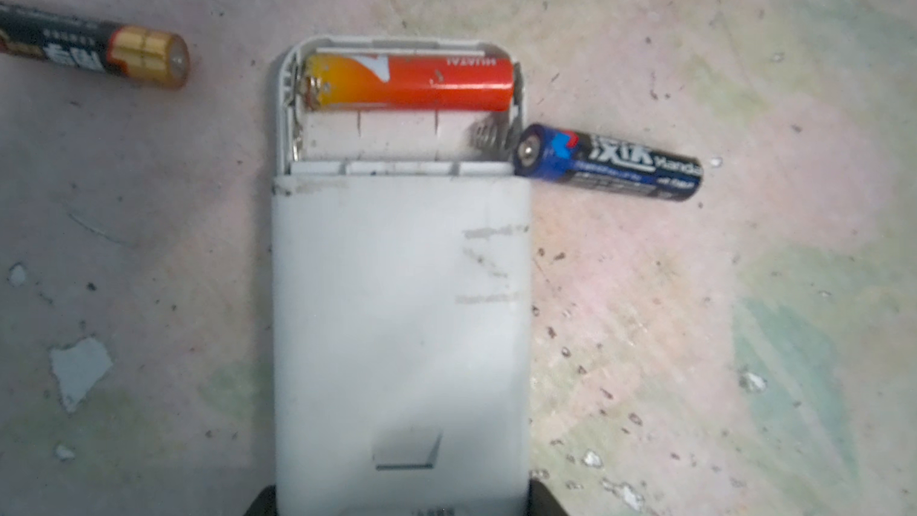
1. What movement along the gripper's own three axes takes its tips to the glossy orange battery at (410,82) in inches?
right by 0.1 inches; up by 3.2 inches; forward by 1.5 inches
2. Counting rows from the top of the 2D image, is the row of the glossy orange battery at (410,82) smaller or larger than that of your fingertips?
smaller
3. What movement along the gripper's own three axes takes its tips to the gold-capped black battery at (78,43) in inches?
left by 2.6 inches; up by 3.5 inches; forward by 1.4 inches
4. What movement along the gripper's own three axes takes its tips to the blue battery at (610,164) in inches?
right by 1.9 inches; up by 2.6 inches; forward by 1.1 inches
